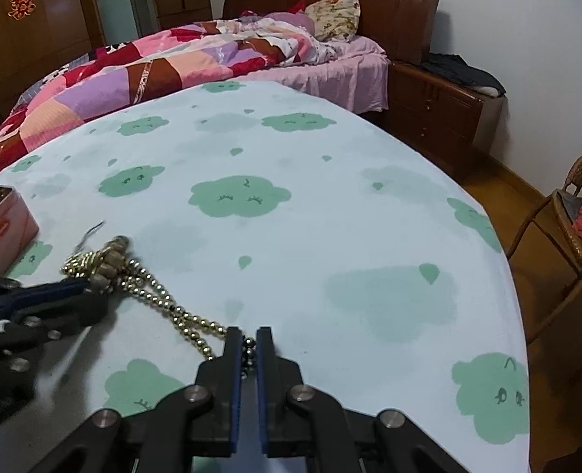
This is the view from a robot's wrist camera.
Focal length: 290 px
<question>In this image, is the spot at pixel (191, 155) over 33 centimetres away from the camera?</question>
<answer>no</answer>
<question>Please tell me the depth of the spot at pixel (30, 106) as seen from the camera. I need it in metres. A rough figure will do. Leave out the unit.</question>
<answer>0.72</answer>
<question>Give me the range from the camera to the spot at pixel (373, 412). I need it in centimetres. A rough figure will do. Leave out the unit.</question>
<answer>10</answer>
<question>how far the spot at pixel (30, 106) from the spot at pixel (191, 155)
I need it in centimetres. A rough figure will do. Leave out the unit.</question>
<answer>113</answer>
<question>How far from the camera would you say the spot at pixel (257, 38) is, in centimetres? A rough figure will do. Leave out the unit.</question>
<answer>109</answer>
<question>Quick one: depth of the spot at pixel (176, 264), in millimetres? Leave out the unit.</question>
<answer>158</answer>
